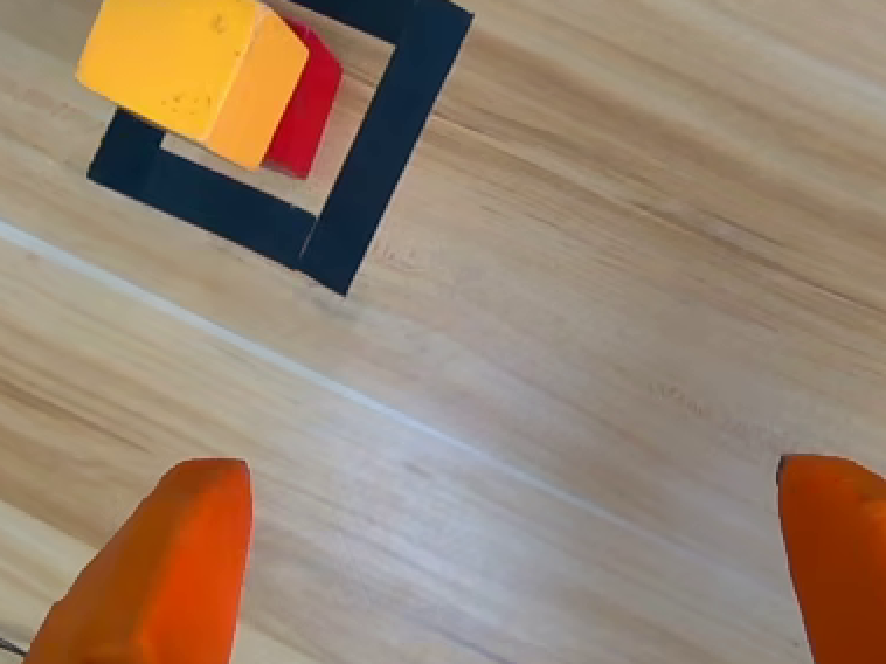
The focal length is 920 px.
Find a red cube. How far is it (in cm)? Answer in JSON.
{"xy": [300, 104], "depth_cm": 27.9}
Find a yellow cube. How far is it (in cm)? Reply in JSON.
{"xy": [185, 52], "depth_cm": 23.2}
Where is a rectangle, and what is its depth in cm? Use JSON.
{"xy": [379, 139], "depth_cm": 30.8}
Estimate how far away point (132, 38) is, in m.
0.233
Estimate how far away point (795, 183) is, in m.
0.295
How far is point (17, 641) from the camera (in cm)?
33.3
